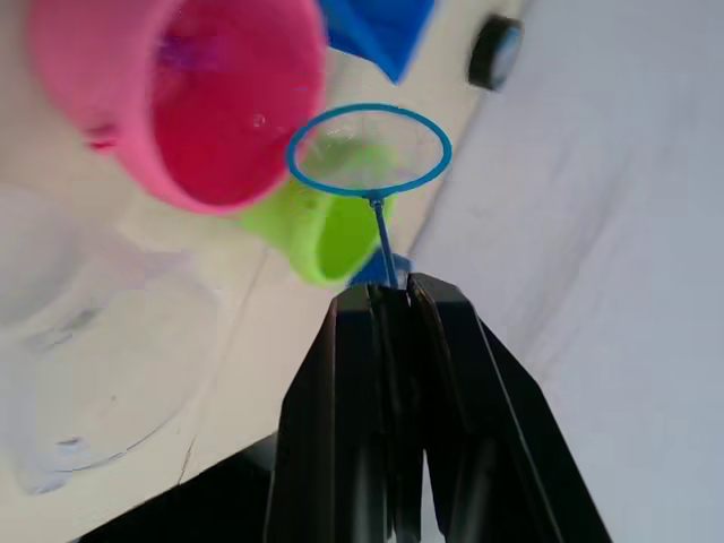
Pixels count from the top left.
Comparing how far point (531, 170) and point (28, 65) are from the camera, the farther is point (531, 170).
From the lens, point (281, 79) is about 217 mm away.
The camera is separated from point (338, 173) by 198 mm.
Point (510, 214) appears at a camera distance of 679 mm.
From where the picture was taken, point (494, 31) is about 576 mm away.
